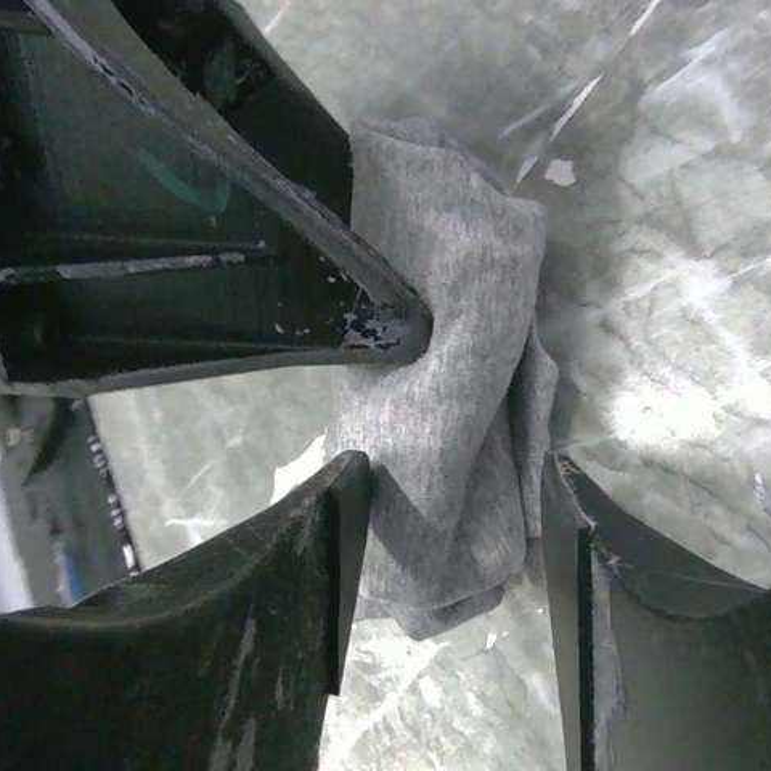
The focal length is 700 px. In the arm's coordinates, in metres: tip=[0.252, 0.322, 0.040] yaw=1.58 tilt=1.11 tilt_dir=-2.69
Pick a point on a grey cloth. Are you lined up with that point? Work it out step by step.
Grey cloth: at (444, 416)
Where the gripper would land, going straight down: (456, 469)
Offset right in the image ≈ 0.001 m
Offset up in the image ≈ 0.012 m
Image right, in the arm's axes = (cos(yaw), sin(yaw)) = (cos(1.58), sin(1.58)) = (-0.009, 1.000)
Image up, in the arm's axes = (-sin(yaw), cos(yaw)) = (-1.000, -0.009)
Move = offset right × image right + offset up × image up = 0.001 × (-0.009, 1.000) + 0.012 × (-1.000, -0.009) = (-0.012, 0.001) m
Target = tip + move = (0.252, 0.322) + (-0.012, 0.001) = (0.240, 0.323) m
Length of the move = √((-0.012)² + 0.001²) = 0.012 m
Lined up (within 0.02 m)? 0.012 < 0.02, so yes
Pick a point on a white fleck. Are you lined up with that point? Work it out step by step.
White fleck: at (558, 175)
Where the gripper would land, going straight down: (456, 469)
Offset right in the image ≈ 0.009 m
Offset up in the image ≈ 0.070 m
Image right, in the arm's axes = (cos(yaw), sin(yaw)) = (cos(1.58), sin(1.58)) = (-0.009, 1.000)
Image up, in the arm's axes = (-sin(yaw), cos(yaw)) = (-1.000, -0.009)
Move = offset right × image right + offset up × image up = 0.009 × (-0.009, 1.000) + 0.070 × (-1.000, -0.009) = (-0.070, 0.008) m
Target = tip + move = (0.252, 0.322) + (-0.070, 0.008) = (0.182, 0.330) m
Length of the move = √((-0.070)² + 0.008²) = 0.070 m
Lined up (within 0.02 m)? 0.070 ≥ 0.02, so no
